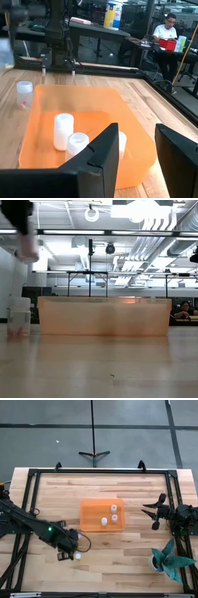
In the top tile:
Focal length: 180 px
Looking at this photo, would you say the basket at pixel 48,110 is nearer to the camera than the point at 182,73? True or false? True.
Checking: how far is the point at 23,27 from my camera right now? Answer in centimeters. 123.8 centimeters.
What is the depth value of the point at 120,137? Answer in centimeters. 27.8 centimeters.
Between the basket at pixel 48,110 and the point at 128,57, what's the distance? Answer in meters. 3.073 meters.
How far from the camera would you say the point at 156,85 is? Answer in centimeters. 71.4 centimeters.
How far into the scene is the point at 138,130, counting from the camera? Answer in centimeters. 31.9 centimeters.
